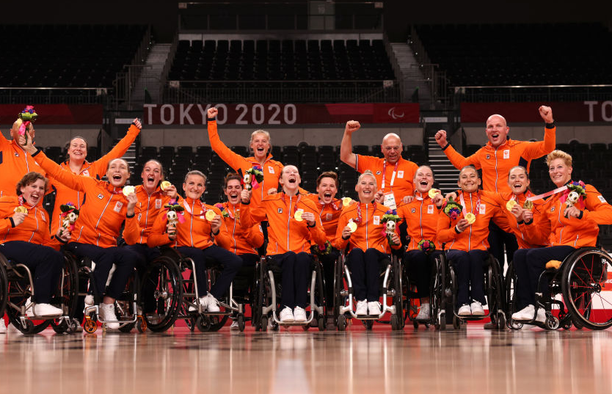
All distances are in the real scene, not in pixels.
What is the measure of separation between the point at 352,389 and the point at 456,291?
4016 millimetres

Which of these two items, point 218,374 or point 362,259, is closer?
point 218,374

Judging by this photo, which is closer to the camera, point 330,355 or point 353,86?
point 330,355

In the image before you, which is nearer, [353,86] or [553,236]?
[553,236]

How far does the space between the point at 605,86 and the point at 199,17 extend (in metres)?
11.1

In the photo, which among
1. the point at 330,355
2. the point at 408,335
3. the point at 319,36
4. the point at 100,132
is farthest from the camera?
the point at 319,36

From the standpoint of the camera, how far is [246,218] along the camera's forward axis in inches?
258

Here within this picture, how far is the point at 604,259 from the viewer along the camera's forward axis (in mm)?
5759

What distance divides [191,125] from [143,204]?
10.4 m

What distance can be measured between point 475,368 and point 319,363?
642 mm

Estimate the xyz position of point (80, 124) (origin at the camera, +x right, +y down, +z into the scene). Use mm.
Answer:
(-4585, -1476, 16136)

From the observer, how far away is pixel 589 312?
610cm

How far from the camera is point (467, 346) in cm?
409

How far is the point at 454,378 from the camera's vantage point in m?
2.58

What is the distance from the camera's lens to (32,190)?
19.3 feet

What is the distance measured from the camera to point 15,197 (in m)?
5.88

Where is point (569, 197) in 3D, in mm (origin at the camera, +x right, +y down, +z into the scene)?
(1937, 0, 5855)

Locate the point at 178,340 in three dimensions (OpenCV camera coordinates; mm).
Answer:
(-806, 906, 5022)

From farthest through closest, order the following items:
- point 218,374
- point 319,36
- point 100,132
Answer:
point 319,36, point 100,132, point 218,374

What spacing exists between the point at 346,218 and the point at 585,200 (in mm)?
1843

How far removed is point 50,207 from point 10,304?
283 inches

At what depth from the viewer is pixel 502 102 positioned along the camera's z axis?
16.2 meters

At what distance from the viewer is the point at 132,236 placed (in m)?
6.24
